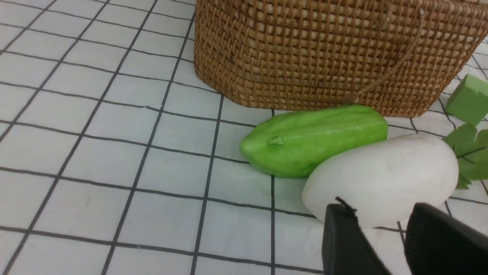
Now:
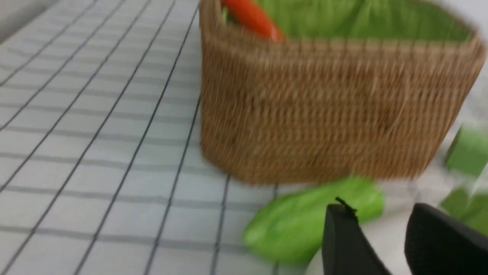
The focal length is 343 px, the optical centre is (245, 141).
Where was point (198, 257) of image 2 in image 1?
[192, 163]
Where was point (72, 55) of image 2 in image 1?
out of view
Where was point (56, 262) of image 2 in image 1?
[39, 155]
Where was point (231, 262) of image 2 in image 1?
[226, 171]
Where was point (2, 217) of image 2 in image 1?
out of view
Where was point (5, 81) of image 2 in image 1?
out of view
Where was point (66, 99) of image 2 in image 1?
out of view
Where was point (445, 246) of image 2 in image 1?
on the gripper
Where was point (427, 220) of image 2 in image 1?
on the gripper
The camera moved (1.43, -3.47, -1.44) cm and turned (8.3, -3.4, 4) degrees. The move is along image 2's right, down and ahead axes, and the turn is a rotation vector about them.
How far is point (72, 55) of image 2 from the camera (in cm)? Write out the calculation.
Same point in image 1: out of view, so can't triangulate
Estimated depth ≈ 51.2 cm
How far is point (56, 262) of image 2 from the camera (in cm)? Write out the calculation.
Same point in image 1: (39, 155)
Lens distortion: small
With the camera's turn undone = (39, 155) rotated by (-8.3, 3.4, -4) degrees = (65, 218)
Shift in y = 218 - 262 = -44 px
Pixels from centre = 218 - 141 = 77 px
Depth = (focal length · move down - pixels from centre · move ahead) / shift = (343 · (-3.47) - 77 · (-1.44)) / (-44) = (-1190.21 - (-110.88)) / (-44) = -1079.33 / (-44) = 24.5 cm
